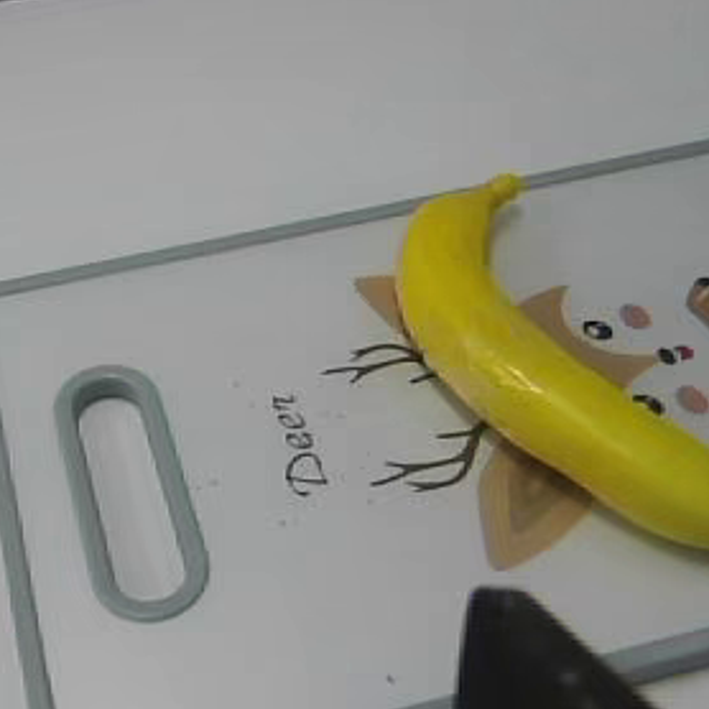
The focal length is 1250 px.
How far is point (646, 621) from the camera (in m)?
0.413
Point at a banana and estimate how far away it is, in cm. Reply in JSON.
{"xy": [549, 401], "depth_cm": 43.2}
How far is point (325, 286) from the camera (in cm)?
51.8
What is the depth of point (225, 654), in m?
0.409
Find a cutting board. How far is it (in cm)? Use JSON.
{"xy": [253, 513], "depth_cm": 44.5}
